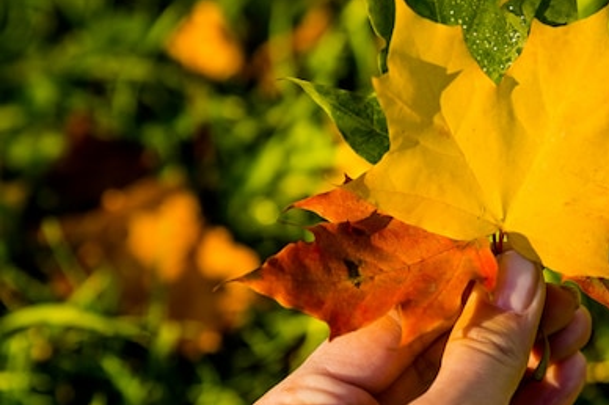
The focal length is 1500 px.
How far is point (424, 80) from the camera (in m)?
0.450
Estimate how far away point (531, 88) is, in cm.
45.6
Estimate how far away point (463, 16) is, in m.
0.489
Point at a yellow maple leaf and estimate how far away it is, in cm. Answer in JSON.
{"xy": [512, 142], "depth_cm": 46.5}
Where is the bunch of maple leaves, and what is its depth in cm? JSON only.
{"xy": [499, 148], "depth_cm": 46.5}
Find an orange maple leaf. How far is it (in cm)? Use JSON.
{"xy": [371, 270], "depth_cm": 46.8}
